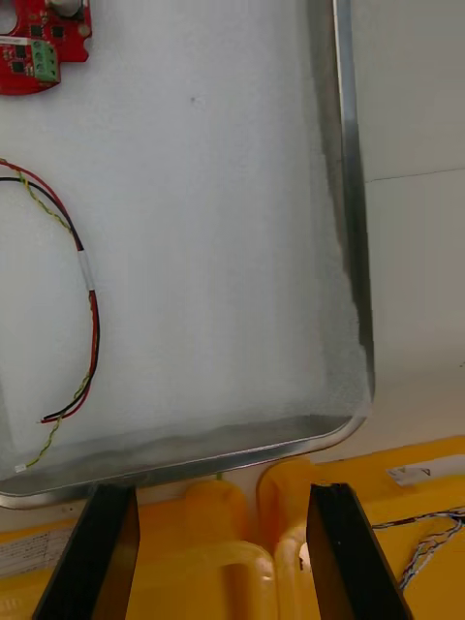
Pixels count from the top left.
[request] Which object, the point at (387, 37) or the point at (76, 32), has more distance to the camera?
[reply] the point at (387, 37)
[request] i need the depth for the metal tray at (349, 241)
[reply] 22.7 centimeters
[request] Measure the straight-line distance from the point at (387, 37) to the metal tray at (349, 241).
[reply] 13.3 centimeters
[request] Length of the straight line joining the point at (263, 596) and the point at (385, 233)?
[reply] 24.0 centimeters
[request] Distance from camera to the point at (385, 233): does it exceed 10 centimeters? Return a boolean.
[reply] true
